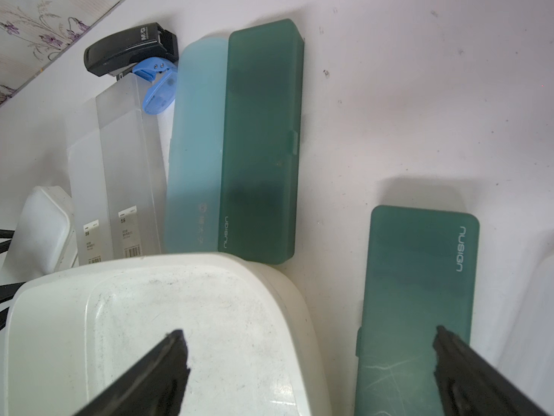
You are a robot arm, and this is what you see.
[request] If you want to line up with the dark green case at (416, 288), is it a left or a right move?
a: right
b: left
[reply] a
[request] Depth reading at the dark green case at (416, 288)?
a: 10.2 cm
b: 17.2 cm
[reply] b
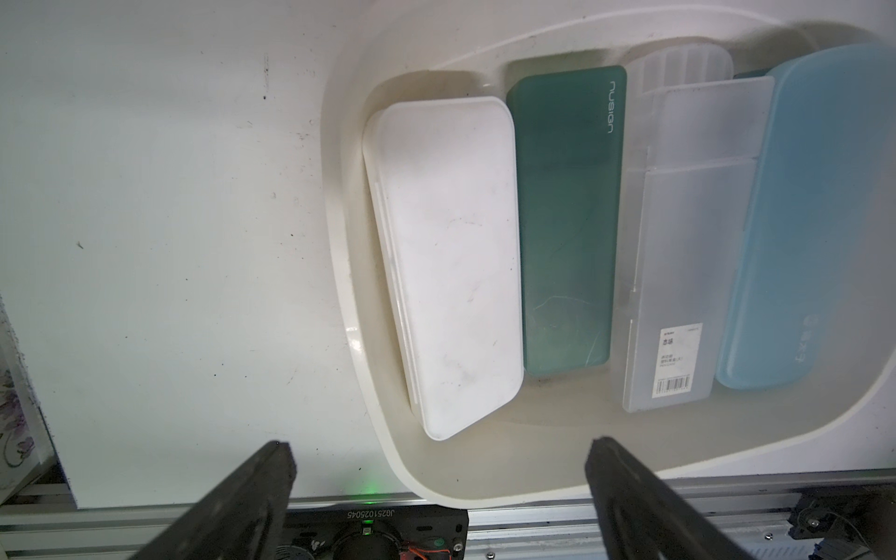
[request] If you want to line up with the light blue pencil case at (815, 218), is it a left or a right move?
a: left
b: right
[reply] b
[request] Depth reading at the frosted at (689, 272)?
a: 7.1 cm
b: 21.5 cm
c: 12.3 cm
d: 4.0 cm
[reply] b
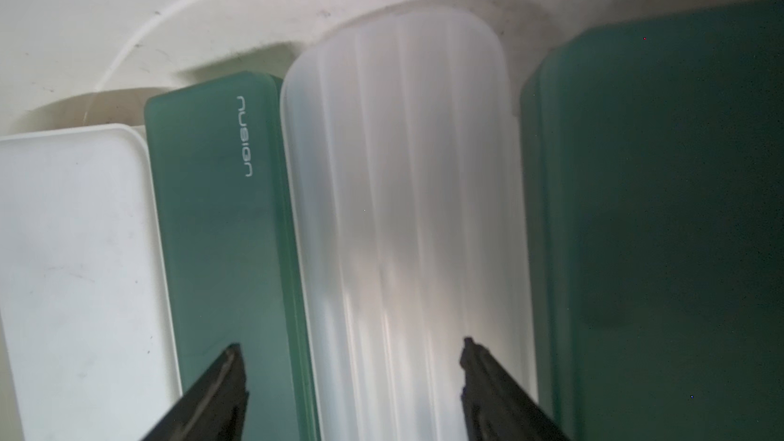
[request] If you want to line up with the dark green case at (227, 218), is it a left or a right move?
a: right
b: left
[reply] b
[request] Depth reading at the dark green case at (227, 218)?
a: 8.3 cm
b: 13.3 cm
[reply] b
